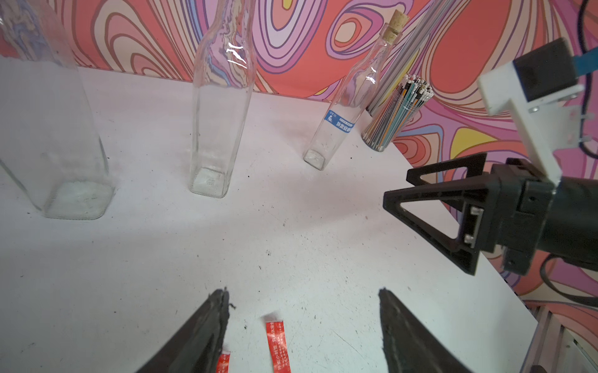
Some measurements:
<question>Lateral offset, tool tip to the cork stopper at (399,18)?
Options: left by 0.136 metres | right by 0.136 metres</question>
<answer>right by 0.136 metres</answer>
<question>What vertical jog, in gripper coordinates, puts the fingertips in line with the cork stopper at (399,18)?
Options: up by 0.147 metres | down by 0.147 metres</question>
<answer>up by 0.147 metres</answer>
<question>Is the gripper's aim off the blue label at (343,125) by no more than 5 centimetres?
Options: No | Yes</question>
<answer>No</answer>
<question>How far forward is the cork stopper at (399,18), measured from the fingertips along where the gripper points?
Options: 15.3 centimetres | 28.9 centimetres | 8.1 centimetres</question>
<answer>28.9 centimetres</answer>
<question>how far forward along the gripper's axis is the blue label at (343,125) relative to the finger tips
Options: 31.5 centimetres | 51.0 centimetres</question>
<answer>31.5 centimetres</answer>
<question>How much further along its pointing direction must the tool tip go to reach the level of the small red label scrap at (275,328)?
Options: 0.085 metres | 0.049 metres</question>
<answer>0.085 metres</answer>
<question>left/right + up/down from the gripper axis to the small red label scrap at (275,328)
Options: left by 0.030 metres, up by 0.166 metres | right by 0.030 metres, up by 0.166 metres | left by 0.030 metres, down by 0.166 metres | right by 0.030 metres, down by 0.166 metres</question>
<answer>left by 0.030 metres, down by 0.166 metres</answer>
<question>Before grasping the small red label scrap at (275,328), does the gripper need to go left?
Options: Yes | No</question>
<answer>Yes</answer>
